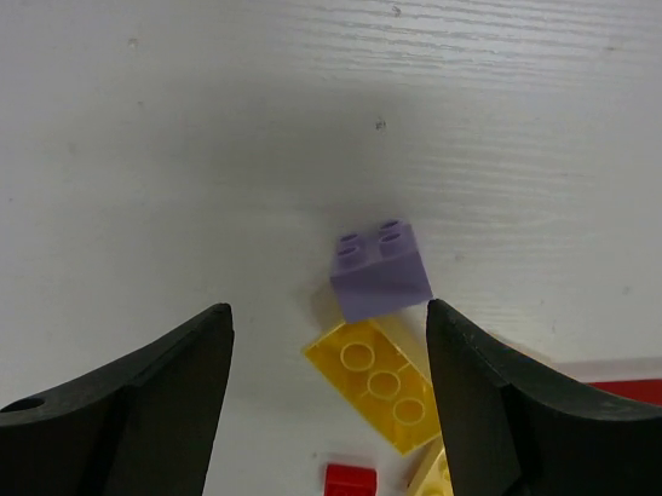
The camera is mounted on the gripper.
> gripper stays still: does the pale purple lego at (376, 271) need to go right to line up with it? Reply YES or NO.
NO.
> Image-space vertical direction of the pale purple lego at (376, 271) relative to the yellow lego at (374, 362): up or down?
Up.
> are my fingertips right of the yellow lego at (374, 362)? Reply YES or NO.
NO.
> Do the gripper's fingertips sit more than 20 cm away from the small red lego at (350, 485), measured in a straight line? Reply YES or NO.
NO.
